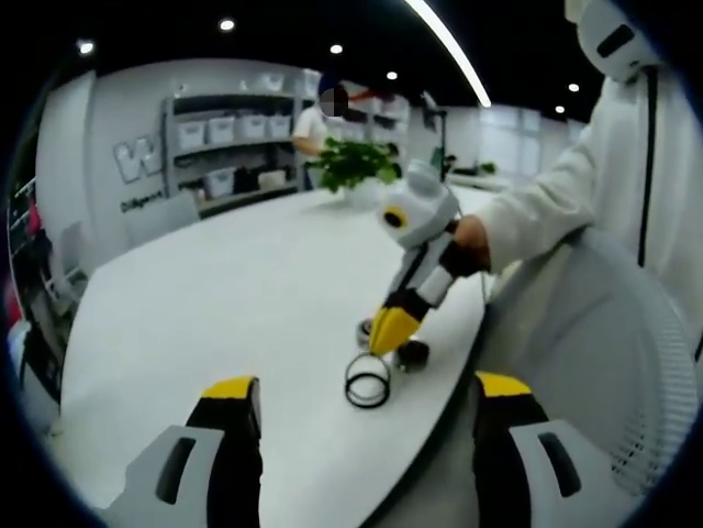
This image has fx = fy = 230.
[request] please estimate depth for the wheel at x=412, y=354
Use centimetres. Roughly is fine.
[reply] The camera is 24 centimetres from the wheel at x=412, y=354.
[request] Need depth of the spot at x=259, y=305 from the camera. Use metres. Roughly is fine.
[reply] It's 0.36 metres away.
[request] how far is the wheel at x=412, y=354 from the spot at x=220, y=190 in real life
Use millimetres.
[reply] Just about 2412 millimetres.
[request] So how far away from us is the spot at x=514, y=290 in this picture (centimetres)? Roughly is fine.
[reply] Roughly 31 centimetres.
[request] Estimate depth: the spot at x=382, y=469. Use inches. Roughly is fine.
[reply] Roughly 6 inches.
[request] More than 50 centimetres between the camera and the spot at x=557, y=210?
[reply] No
